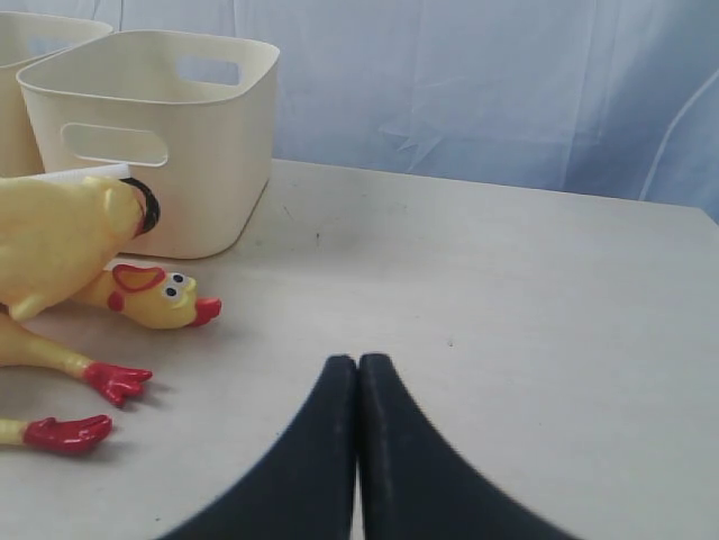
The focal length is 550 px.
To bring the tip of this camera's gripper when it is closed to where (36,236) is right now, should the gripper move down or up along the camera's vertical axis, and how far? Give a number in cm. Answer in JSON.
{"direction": "up", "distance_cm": 3.8}

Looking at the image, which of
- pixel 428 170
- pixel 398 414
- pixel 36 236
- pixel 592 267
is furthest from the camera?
pixel 428 170

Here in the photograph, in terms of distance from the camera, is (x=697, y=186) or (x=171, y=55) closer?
(x=171, y=55)

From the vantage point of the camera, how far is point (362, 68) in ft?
2.489

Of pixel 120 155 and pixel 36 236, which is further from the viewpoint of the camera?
pixel 120 155

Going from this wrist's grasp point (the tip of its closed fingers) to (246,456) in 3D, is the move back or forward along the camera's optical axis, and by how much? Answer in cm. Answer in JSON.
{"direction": "forward", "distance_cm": 20.6}

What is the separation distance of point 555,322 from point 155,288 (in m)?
0.309

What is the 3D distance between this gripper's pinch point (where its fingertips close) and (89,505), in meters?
0.247

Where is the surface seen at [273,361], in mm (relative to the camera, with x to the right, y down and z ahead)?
(-60, 81, 392)

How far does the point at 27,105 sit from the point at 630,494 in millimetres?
487

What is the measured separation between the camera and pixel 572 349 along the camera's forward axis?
42.7 cm

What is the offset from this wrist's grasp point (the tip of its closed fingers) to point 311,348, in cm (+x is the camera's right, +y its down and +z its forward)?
(-3.4, 4.3, 28.7)

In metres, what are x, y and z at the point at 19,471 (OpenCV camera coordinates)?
(-0.186, 0.124, 0.307)

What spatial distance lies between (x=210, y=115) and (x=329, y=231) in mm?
178

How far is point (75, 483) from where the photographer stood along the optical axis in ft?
0.999

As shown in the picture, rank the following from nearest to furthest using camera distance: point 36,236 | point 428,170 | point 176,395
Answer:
point 36,236 → point 176,395 → point 428,170

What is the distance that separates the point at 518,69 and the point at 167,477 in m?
0.636

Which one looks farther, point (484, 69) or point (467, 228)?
point (484, 69)

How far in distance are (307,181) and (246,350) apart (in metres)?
0.290

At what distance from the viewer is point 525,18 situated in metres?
0.698

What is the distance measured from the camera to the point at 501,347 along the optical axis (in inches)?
16.65

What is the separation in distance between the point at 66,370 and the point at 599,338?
38.6 cm

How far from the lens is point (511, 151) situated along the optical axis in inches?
30.84

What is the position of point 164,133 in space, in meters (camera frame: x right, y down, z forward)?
(-0.145, -0.085, 0.416)

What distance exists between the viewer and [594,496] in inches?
12.57

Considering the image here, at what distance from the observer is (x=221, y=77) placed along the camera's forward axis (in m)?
0.711

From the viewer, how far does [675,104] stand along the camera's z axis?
2.388 ft
